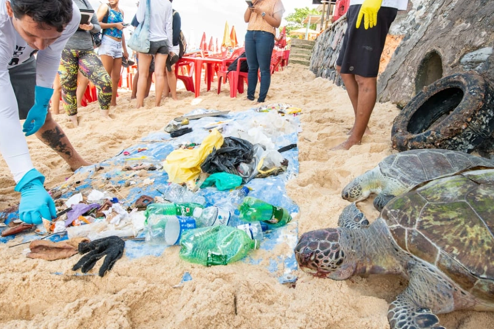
how far away is the yellow plastic bag seen at <191, 159> from the camera in this shot
Measure in meters. Roughly is fine.
=> ~1.9 m.
What's the distance from my viewpoint to the plastic bottle seen at <215, 245>? Measure in meters. Roughly is fine.
=> ~1.4 m.
